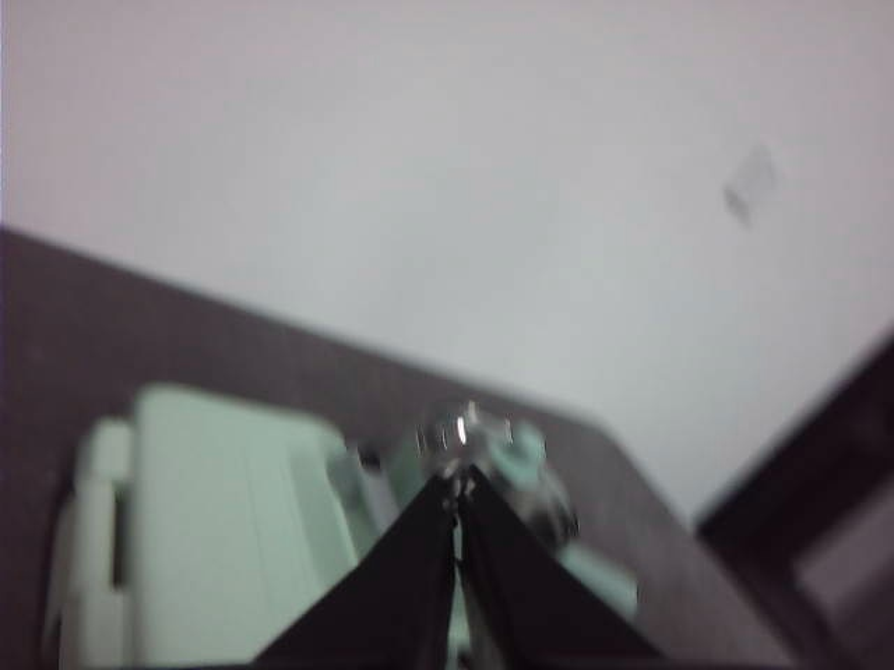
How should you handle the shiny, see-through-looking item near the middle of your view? Gently, with a light grip
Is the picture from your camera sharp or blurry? Blurry
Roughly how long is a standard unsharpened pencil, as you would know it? About 19 centimetres
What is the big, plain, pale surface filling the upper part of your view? Probably a wall or ceiling
